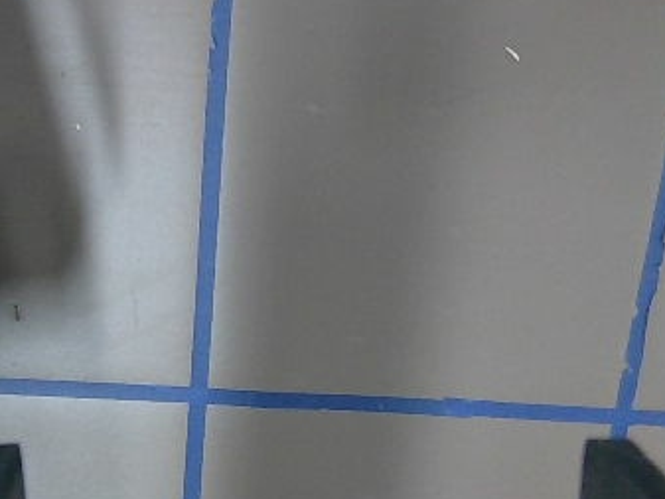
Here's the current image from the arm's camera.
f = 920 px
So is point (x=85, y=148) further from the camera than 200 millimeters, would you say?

yes

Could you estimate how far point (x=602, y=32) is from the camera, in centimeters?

47.1

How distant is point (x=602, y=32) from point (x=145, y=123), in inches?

9.1

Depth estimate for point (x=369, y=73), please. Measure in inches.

18.3

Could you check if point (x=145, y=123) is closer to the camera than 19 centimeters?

no

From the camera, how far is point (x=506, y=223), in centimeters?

49.5

